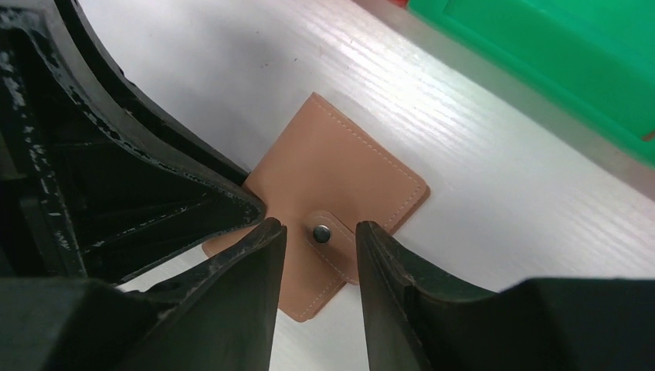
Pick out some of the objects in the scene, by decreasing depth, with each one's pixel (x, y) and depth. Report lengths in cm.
brown leather wallet: [324, 175]; 16.9 cm
green plastic tray: [595, 59]; 11.6 cm

